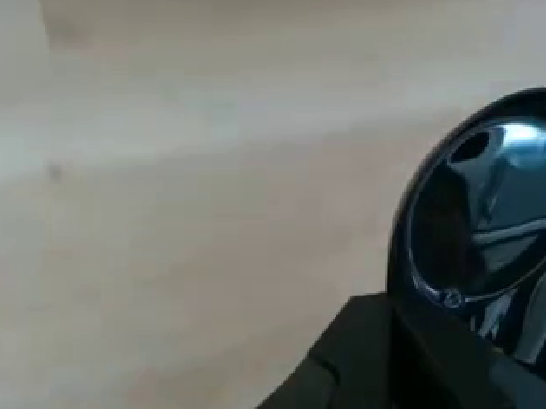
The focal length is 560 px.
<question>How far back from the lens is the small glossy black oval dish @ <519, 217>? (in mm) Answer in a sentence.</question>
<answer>In this image, the depth of the small glossy black oval dish @ <519, 217> is roughly 116 millimetres.</answer>
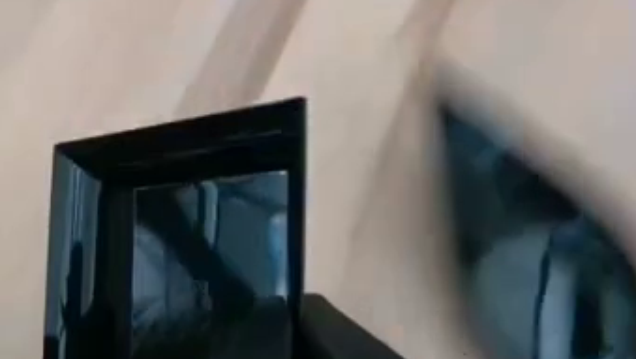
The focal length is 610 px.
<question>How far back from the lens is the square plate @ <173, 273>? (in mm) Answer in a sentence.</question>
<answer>In this image, the depth of the square plate @ <173, 273> is roughly 124 millimetres.</answer>
